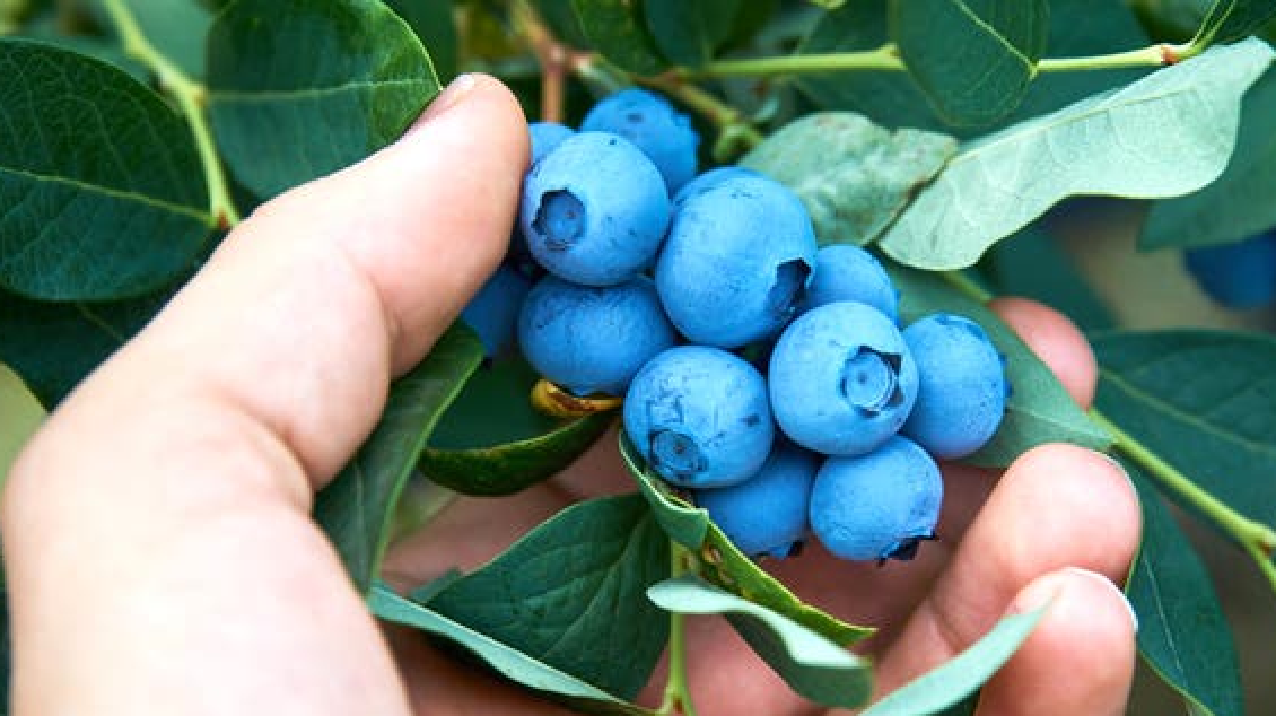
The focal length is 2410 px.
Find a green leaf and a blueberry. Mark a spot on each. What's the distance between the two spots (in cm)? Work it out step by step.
Green leaf: at (1085, 159), depth ≈ 23.0 cm
Blueberry: at (735, 263), depth ≈ 22.0 cm
Offset in the image plane ≈ 3.5 cm
Depth offset = 23.0 - 22.0 = 1.0 cm
Straight-line distance = sqrt(offset in the image plane^2 + depth offset^2) = sqrt(3.5^2 + 1.0^2) = 3.6 cm
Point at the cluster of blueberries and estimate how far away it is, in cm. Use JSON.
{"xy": [735, 339], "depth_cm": 22.5}
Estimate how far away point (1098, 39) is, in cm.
26.4
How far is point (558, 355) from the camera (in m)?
0.227
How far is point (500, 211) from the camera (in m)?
0.223
